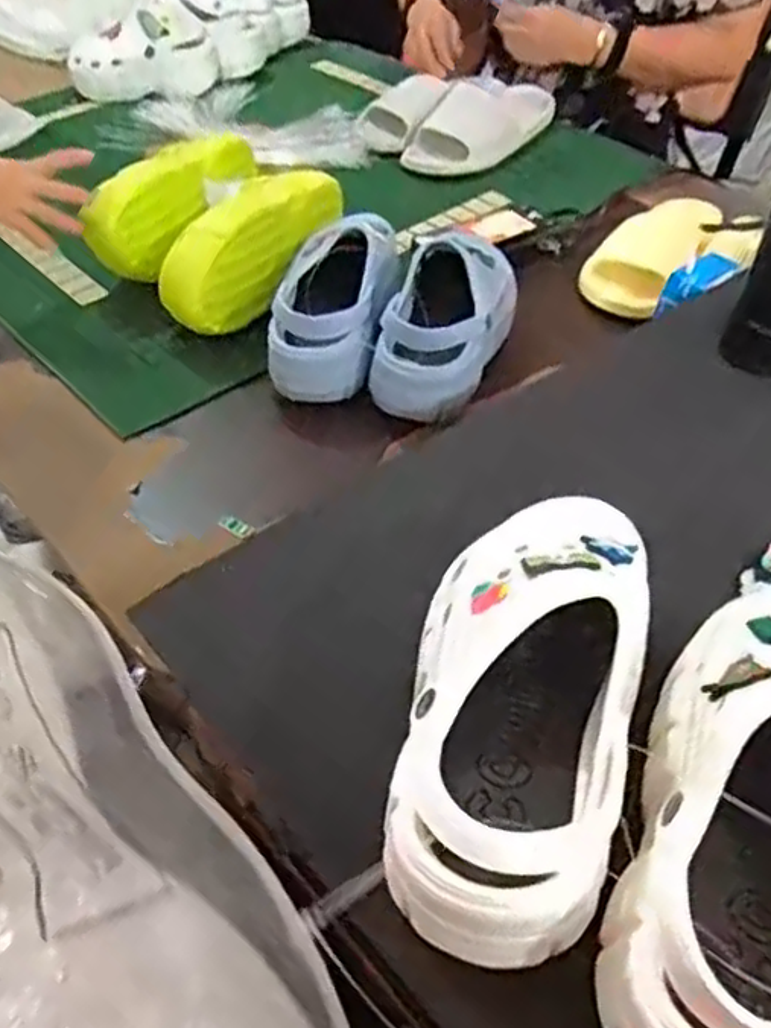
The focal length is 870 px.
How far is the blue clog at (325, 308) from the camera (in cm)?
86.2
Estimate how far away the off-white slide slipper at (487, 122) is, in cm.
120.1
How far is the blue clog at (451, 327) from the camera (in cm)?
82.9
